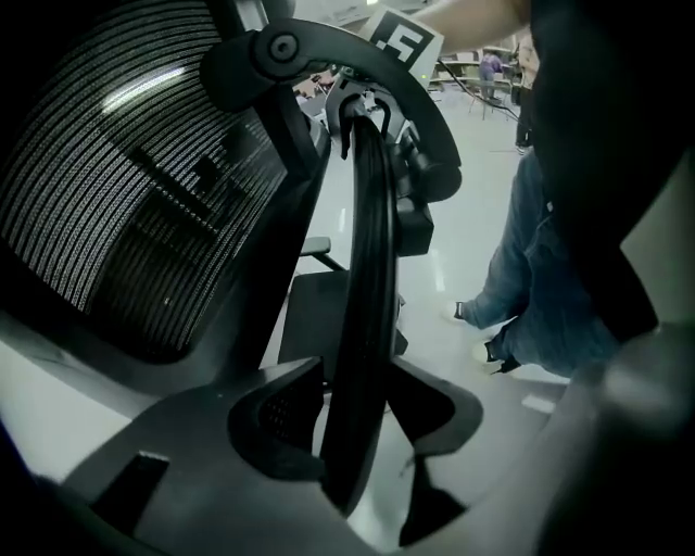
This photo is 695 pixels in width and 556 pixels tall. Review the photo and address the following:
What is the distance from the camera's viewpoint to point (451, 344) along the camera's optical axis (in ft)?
2.94

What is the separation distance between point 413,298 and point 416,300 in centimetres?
2.9

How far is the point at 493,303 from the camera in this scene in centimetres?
59.5

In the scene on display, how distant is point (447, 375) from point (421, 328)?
0.34 metres

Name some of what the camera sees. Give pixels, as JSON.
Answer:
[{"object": "black curved frame bar", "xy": [364, 239]}]

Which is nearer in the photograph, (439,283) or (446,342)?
(446,342)

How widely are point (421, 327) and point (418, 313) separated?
0.10 meters

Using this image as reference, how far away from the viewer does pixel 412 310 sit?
3.570 ft

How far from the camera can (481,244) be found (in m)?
1.06

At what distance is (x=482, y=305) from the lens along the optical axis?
2.244 feet

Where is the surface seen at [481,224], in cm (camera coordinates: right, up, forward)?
(109.9, 44.3, 111.2)

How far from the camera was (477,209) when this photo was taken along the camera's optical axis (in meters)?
1.18

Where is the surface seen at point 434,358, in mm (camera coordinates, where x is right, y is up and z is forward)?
(536, -511, 899)

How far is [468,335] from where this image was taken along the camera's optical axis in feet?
2.87

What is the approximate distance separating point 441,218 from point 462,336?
973mm

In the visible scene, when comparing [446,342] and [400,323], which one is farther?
[400,323]

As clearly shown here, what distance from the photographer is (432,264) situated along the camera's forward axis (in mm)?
1160
